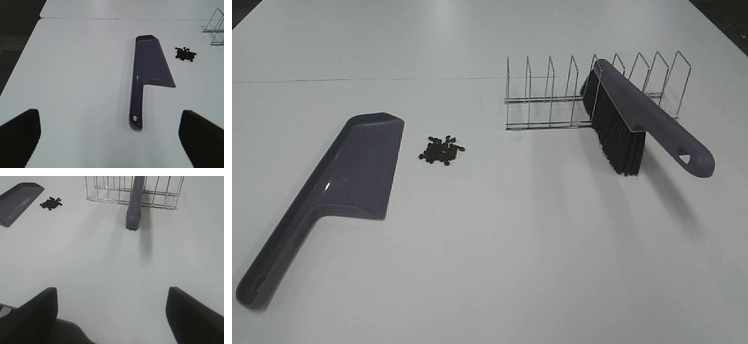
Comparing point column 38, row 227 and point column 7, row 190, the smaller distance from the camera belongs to point column 38, row 227.
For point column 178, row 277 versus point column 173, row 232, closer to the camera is point column 178, row 277.
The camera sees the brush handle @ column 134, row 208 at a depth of 457 mm.
